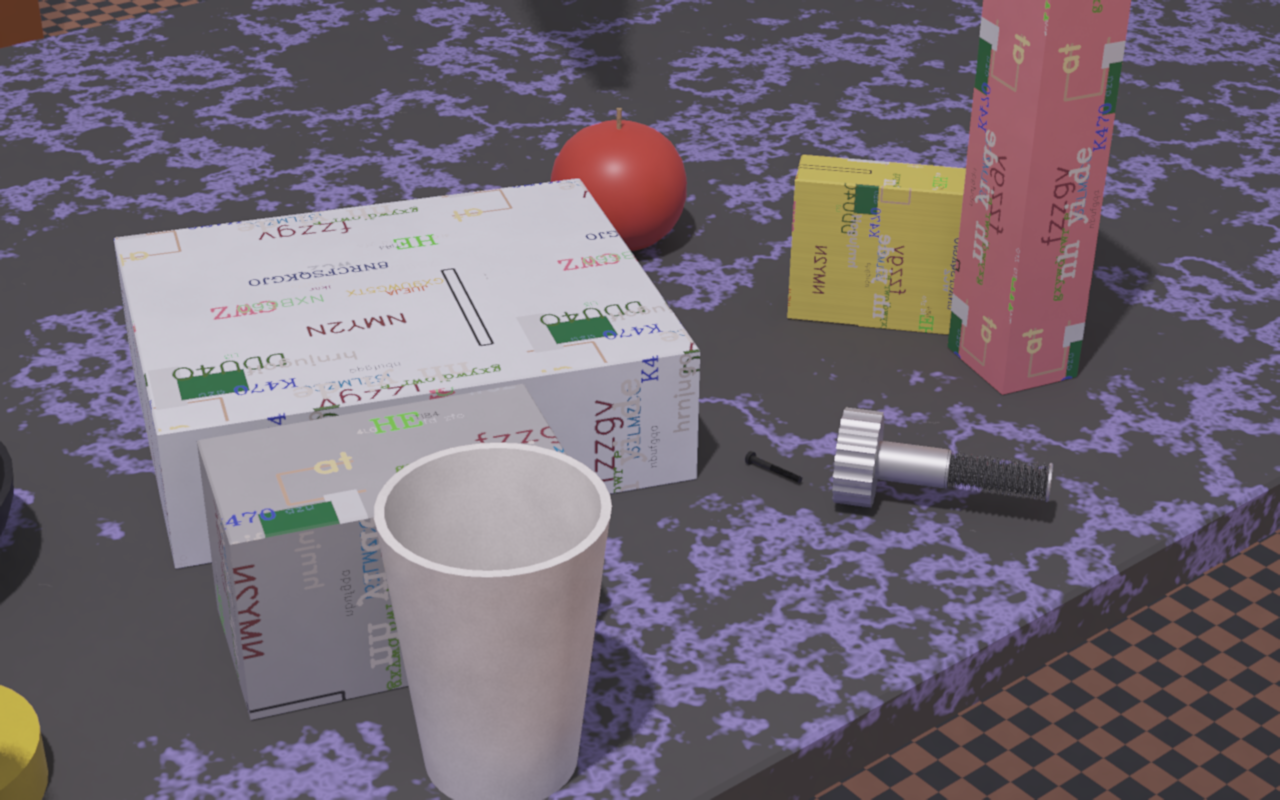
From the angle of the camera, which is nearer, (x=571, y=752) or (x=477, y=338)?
(x=571, y=752)

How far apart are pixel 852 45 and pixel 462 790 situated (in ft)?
2.321

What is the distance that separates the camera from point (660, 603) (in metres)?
0.745

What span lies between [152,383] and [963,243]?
0.356 metres

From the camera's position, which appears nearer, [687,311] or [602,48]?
[687,311]

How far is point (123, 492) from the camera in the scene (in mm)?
805

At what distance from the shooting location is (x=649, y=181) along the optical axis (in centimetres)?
95.4

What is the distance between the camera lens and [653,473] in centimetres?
80.8

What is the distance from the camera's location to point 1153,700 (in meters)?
2.128

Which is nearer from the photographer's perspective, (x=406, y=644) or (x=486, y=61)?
(x=406, y=644)

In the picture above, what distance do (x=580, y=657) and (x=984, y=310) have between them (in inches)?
12.69

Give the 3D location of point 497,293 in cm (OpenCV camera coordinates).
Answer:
(-5.9, -4.4, 82.3)

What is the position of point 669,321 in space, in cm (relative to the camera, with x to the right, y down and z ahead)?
(1.2, -3.2, 80.4)

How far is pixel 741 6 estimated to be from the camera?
1291 millimetres

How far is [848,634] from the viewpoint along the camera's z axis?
2.396 ft

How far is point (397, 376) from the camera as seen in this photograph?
0.764 metres

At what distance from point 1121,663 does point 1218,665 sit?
0.348ft
